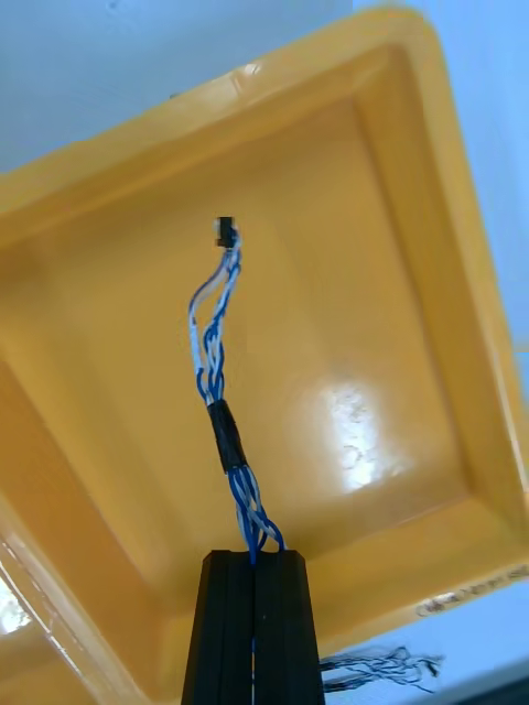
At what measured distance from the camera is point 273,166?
0.860ft

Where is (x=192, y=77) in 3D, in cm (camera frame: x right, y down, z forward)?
(-3.6, -15.8, 24.7)

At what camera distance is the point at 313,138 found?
26.0 cm

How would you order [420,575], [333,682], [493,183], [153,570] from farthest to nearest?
[333,682], [153,570], [420,575], [493,183]

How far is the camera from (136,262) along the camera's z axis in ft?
0.887

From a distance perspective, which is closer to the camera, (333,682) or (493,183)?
(493,183)

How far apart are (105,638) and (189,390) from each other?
16.4cm

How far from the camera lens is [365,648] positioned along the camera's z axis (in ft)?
1.240

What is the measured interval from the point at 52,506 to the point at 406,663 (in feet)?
1.126

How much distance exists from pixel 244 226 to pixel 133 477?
19.1cm

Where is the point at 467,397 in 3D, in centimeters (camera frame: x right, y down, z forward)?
(14.4, 3.0, 29.3)

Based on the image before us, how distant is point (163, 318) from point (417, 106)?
0.184 metres

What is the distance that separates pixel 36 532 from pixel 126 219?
19.2cm

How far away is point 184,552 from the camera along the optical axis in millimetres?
333

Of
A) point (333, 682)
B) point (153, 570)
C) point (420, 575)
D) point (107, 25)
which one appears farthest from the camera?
point (333, 682)

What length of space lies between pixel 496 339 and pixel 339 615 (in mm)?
213

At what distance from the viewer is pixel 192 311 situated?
0.914 ft

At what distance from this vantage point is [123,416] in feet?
0.976

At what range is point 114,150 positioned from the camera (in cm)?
19.5

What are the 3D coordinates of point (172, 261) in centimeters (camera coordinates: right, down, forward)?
(-5.2, -5.7, 27.2)

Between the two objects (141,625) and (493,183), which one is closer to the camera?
(493,183)

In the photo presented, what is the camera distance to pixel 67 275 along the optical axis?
0.269 metres

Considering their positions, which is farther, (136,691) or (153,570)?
(153,570)
